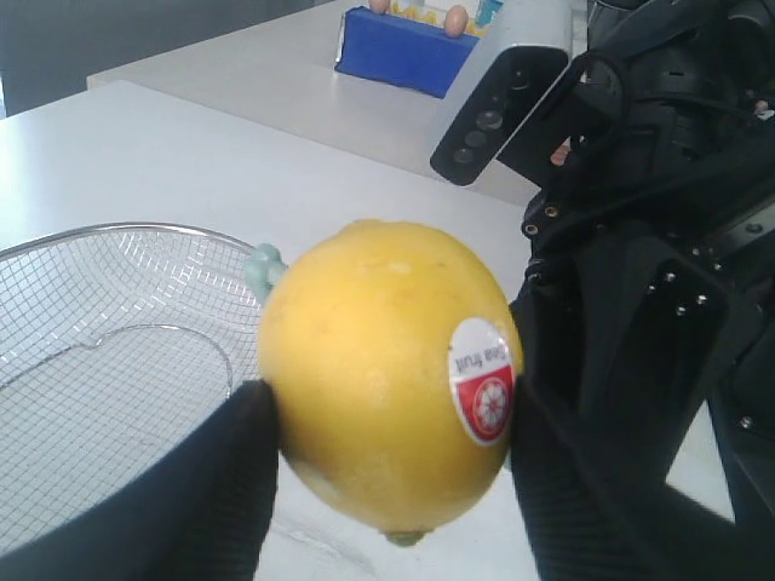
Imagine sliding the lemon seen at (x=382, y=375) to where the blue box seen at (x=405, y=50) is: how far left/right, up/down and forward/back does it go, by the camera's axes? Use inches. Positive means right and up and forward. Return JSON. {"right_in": 1.4, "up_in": 15.6, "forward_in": 37.9}
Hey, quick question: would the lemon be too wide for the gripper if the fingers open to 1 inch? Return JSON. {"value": true}
